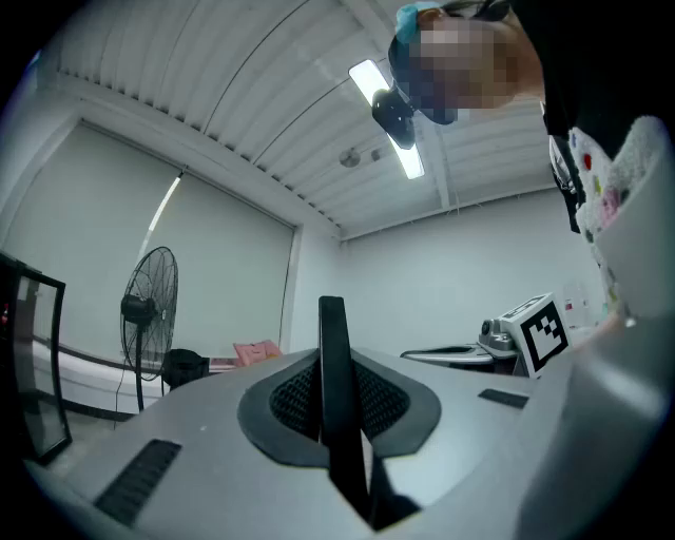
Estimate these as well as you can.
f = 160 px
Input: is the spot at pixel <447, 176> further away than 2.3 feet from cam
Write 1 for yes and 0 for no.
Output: 1
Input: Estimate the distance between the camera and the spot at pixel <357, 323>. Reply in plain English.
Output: I'd say 8 feet.
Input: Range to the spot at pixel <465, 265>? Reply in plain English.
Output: That's 6 feet.
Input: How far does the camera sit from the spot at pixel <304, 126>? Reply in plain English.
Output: Its depth is about 4 feet.
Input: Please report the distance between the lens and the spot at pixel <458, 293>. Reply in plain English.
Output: I'd estimate 6 feet.
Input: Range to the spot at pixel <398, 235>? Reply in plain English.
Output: About 8 feet.
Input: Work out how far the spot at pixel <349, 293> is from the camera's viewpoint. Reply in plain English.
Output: Approximately 9 feet.
